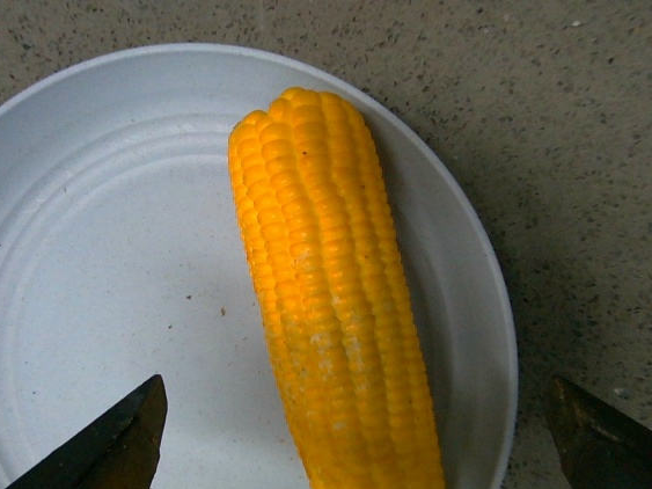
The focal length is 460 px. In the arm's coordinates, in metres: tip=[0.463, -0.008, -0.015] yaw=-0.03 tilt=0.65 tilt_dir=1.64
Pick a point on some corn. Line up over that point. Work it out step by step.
Corn: at (315, 223)
Where the gripper would land: (345, 378)
Offset right in the picture ≈ -0.008 m
Offset up in the picture ≈ 0.042 m
Picture right, in the arm's axes = (cos(yaw), sin(yaw)) = (cos(-0.03), sin(-0.03)) = (1.000, -0.030)
Picture up, in the arm's axes = (-sin(yaw), cos(yaw)) = (0.030, 1.000)
Move = offset right × picture right + offset up × picture up = -0.008 × (1.000, -0.030) + 0.042 × (0.030, 1.000) = (-0.007, 0.042) m
Target = tip + move = (0.463, -0.008) + (-0.007, 0.042) = (0.456, 0.034) m
Length of the move = √((-0.007)² + 0.042²) = 0.043 m
Lined up to begin with (within 0.02 m)? 0.043 ≥ 0.02, so no
